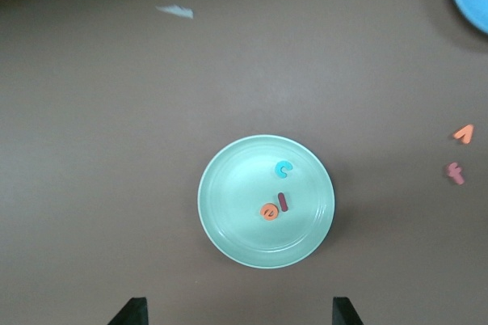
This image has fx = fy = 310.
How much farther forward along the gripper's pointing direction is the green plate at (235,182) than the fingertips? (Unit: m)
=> 0.308 meters
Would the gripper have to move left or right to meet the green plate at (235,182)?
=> left
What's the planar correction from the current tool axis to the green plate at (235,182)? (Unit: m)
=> left: 0.028 meters; up: 0.040 meters
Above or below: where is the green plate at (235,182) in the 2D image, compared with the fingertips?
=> above
